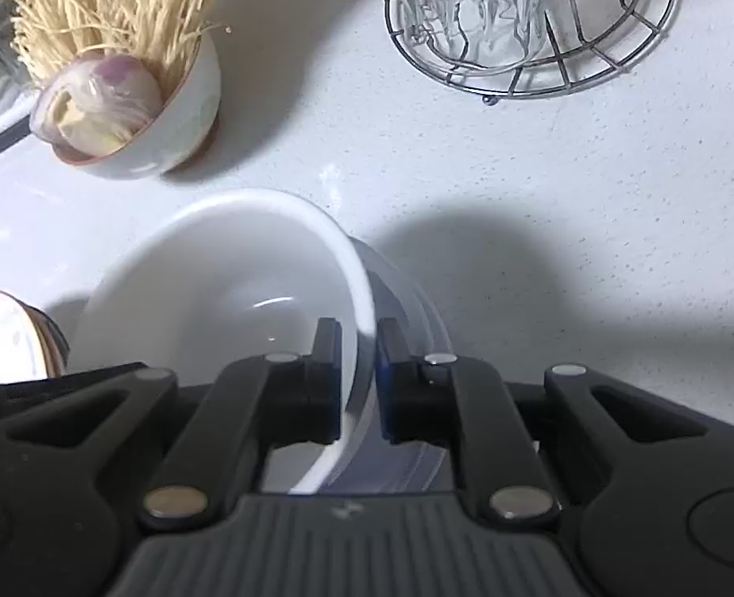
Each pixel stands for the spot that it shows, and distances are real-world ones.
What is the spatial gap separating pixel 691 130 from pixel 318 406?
0.722 feet

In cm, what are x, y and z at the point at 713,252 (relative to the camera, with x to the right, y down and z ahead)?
(14.3, -1.3, 21.2)

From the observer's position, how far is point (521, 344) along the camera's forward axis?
234mm

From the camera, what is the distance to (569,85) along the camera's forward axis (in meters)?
0.25

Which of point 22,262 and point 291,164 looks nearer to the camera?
point 291,164

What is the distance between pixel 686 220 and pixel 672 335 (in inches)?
1.97

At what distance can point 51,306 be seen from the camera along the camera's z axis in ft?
1.16

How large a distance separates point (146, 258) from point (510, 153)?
0.17 meters

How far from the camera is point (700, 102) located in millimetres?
231

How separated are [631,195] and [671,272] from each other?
0.04 m

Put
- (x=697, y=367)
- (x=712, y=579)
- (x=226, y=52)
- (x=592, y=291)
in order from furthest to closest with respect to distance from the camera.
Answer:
(x=226, y=52), (x=592, y=291), (x=697, y=367), (x=712, y=579)

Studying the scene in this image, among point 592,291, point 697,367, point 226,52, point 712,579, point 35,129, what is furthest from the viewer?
point 226,52

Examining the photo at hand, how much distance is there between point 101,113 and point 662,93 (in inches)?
10.70

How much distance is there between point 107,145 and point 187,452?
258 mm

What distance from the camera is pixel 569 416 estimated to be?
8.2 cm

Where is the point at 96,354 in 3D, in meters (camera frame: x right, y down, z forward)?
(-0.090, 0.021, 0.182)

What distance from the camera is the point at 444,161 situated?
275mm

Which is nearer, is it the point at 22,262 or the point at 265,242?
the point at 265,242

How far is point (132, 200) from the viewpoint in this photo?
0.35 m

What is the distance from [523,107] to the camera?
267 mm

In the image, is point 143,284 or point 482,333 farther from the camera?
point 482,333

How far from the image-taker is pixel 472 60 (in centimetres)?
27.5

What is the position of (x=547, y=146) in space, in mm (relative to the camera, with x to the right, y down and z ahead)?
(84, -68, 257)
